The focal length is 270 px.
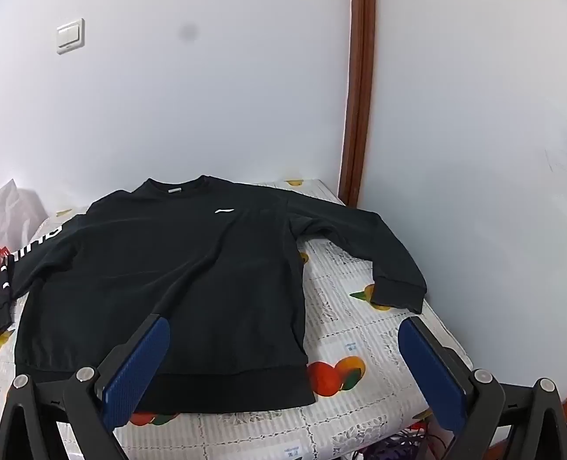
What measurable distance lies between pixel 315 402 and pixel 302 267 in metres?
0.224

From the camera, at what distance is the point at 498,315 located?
0.365 m

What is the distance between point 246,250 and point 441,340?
383 mm

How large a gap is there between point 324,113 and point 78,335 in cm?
80.6

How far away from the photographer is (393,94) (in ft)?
1.947

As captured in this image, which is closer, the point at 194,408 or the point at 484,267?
the point at 194,408

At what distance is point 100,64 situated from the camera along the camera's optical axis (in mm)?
484

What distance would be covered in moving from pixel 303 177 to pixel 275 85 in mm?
304

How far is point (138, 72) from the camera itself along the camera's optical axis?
53.8cm

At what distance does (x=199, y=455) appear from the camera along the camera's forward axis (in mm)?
212

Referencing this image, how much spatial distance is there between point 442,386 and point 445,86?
1.878ft

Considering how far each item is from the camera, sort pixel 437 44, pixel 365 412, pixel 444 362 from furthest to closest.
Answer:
pixel 437 44, pixel 365 412, pixel 444 362

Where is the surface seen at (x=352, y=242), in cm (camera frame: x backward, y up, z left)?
(-54.8, -2.5, -14.3)

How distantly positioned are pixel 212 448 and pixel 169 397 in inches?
3.28

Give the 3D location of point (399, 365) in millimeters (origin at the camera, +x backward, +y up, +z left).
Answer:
(-324, -191, -166)

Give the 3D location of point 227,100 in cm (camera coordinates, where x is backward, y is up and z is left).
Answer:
(-65.6, 34.8, 14.8)

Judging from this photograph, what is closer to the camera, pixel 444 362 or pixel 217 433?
pixel 444 362

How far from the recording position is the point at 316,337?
369 millimetres

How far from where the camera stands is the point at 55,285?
1.271ft

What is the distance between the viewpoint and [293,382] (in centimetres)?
29.1

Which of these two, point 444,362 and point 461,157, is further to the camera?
point 461,157

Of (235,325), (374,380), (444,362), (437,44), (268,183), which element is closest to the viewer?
(444,362)

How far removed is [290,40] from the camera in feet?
1.982
